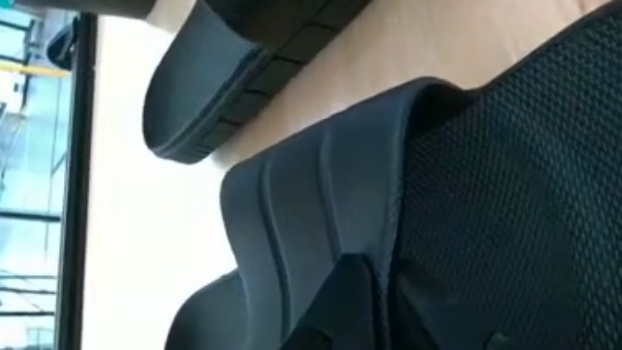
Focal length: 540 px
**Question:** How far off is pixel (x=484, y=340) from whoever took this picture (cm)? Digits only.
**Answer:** 6.8

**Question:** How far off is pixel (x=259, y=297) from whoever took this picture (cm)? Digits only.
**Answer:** 14.8

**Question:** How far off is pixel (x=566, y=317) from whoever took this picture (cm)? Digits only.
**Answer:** 10.1

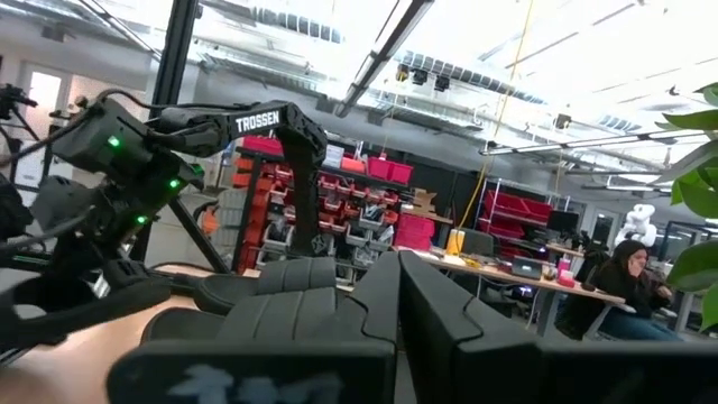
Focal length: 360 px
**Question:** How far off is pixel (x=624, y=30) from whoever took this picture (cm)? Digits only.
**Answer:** 312.4

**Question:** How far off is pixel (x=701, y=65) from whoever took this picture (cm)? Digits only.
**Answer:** 330.3

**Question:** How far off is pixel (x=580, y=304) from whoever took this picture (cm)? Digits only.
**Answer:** 268.6

